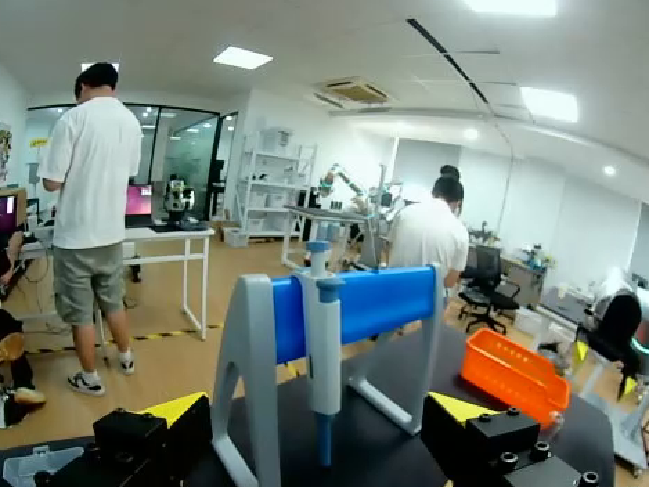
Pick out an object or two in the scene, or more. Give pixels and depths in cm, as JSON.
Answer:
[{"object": "pipette", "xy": [324, 345], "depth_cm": 21.6}]

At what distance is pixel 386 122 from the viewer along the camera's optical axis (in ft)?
16.446

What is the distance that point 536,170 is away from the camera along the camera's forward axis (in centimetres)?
406.5

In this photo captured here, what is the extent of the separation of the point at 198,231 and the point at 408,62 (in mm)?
2701

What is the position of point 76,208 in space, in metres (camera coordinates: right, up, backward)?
(-0.975, 0.191, -0.861)

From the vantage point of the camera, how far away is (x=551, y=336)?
2.215 meters

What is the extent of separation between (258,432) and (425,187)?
19.682ft

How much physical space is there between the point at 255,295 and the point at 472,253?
3777 millimetres

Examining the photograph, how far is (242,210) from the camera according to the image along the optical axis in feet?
14.706

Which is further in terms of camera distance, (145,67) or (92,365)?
(145,67)

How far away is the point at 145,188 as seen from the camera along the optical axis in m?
1.674

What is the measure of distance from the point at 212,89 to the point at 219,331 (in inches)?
171.83

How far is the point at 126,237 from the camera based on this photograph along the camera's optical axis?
132.0 centimetres

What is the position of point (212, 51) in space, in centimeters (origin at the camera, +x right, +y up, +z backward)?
(-131.1, 242.4, -286.5)

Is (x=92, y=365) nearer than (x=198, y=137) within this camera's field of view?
Yes

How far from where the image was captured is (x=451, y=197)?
1.691 m

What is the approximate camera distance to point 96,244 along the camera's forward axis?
955mm

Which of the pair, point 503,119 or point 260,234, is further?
point 260,234
